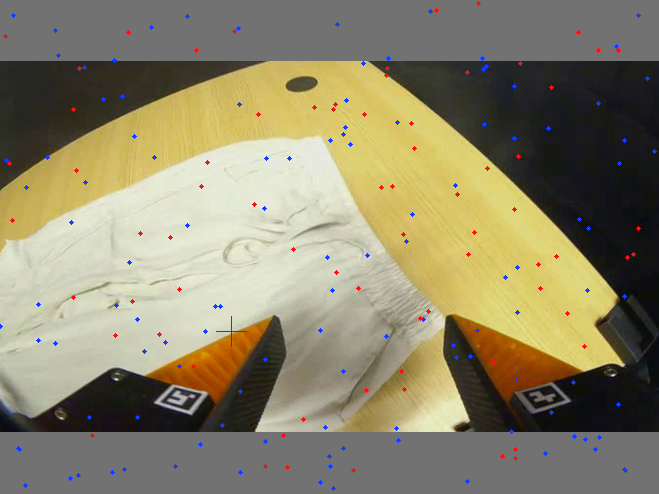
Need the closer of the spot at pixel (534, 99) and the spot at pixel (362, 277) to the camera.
spot at pixel (362, 277)
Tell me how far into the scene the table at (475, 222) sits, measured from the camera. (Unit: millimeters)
293
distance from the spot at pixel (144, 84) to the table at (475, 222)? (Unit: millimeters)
540
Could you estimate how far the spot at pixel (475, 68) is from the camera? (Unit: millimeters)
523
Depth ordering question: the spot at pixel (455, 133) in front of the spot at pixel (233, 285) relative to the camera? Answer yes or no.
No.
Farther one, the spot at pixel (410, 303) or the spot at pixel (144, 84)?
spot at pixel (144, 84)
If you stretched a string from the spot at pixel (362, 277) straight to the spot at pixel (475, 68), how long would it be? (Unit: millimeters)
608
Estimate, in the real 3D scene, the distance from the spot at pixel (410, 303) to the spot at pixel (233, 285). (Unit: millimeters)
151
